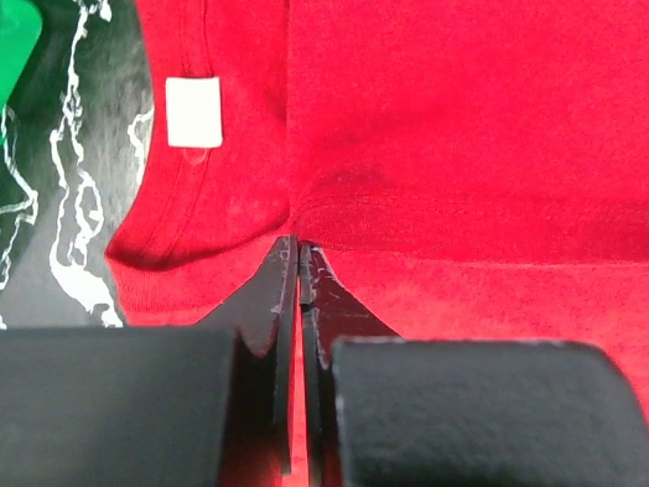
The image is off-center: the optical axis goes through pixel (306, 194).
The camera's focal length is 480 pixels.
camera frame (x right, y down, z forward): where is the small white label relative to the fingertip point, in centimeters?
=> [-4.1, -5.7, 3.6]
